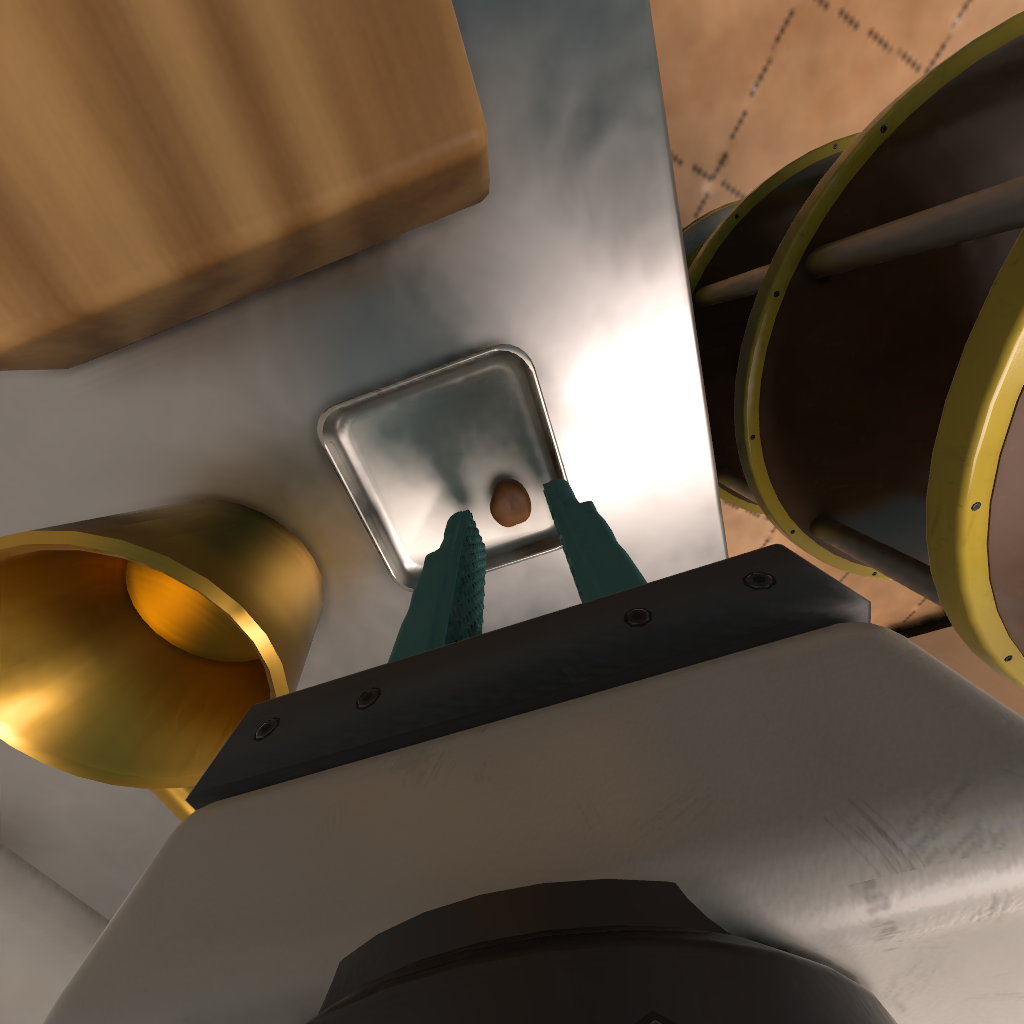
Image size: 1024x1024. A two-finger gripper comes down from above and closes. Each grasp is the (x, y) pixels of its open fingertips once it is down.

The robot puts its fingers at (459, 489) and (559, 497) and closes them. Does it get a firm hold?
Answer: Yes

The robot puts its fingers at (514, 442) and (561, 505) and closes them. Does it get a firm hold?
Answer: No

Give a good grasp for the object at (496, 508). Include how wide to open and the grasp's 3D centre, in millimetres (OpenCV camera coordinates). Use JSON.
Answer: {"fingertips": [[470, 499], [547, 492]], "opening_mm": 43, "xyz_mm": [-2, -9, 216]}

